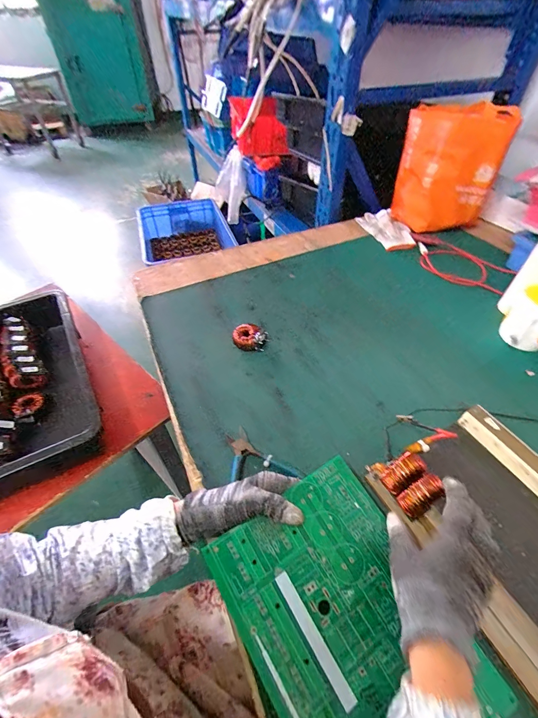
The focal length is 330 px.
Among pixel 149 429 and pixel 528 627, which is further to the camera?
pixel 149 429

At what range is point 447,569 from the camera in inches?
10.97

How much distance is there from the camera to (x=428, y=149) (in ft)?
2.61

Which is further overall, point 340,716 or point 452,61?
point 452,61

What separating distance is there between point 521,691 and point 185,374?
53.8 cm

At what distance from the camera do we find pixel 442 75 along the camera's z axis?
3.089 feet

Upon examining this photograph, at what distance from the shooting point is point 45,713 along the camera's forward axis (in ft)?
0.62

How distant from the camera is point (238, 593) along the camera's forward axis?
12.43 inches

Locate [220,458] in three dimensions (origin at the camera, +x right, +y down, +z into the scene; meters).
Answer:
(-0.067, 0.137, 0.449)

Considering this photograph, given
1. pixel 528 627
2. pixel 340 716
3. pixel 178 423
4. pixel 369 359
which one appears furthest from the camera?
pixel 369 359

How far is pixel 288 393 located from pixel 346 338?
0.17 meters

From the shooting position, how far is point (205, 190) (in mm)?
2026

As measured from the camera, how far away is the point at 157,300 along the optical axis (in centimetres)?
69.6

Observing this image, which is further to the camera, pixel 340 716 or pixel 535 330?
pixel 535 330

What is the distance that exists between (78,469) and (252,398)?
0.28 m

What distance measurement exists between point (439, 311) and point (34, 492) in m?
0.76

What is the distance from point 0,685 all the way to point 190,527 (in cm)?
18.3

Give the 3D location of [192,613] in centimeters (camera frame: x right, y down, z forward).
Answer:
(-9.9, 33.2, 42.6)

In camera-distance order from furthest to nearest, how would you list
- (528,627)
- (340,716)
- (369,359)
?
(369,359), (528,627), (340,716)

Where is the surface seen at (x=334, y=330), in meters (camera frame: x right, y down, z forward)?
(0.126, -0.055, 0.629)

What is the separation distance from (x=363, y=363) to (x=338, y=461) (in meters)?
0.23

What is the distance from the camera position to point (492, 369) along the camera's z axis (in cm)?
56.1

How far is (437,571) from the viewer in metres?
0.28
